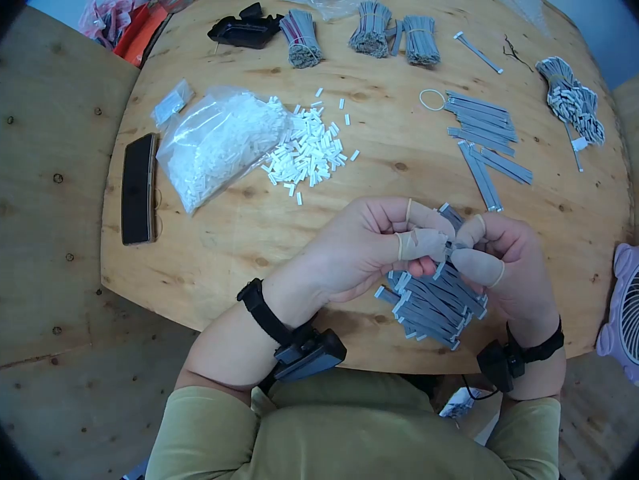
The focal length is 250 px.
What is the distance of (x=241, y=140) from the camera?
232mm

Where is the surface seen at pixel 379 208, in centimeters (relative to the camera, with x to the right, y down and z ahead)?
(4.6, -2.4, 18.3)

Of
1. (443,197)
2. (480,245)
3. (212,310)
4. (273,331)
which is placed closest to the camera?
(480,245)

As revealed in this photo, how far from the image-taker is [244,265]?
0.275 meters

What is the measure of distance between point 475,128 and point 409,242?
191 mm

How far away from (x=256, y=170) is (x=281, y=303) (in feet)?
0.506

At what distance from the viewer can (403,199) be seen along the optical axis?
0.583 ft

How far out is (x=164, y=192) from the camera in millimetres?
289

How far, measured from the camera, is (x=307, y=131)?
0.249m

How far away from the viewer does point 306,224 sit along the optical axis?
263 millimetres

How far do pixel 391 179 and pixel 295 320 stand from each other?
17.1cm

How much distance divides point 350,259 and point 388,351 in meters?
0.152

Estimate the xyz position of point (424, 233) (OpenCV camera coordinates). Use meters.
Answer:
(0.075, -0.004, 0.166)

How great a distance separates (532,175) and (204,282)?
0.445 meters

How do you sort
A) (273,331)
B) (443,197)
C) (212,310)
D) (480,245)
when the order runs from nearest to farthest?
(480,245), (273,331), (443,197), (212,310)

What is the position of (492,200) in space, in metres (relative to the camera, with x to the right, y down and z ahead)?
(0.199, -0.044, 0.229)

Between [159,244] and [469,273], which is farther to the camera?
[159,244]

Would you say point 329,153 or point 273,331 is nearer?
point 273,331

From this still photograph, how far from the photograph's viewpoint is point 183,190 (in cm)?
24.6

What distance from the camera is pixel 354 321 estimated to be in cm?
25.8

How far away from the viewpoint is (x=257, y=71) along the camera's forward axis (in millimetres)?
267

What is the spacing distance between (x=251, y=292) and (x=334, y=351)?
87mm

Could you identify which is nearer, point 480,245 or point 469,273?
point 469,273
